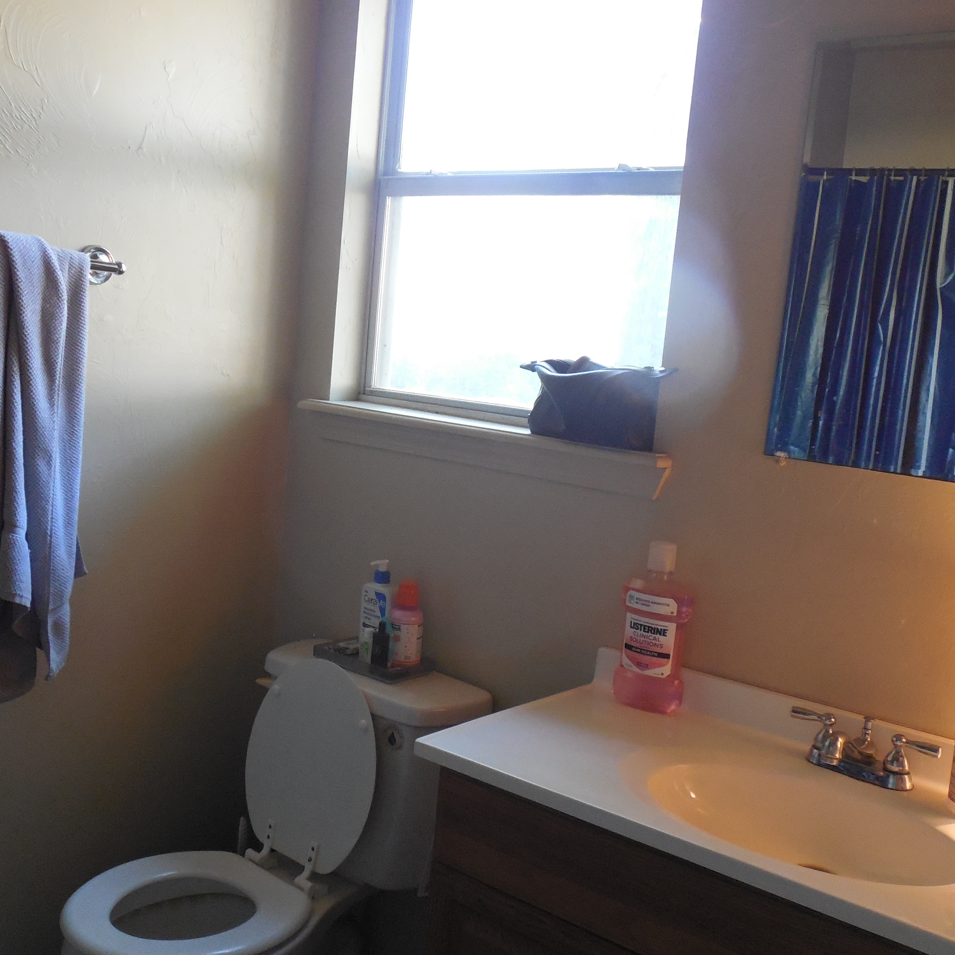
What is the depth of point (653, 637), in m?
1.746
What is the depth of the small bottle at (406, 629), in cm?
208.6
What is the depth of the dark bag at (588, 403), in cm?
190.8
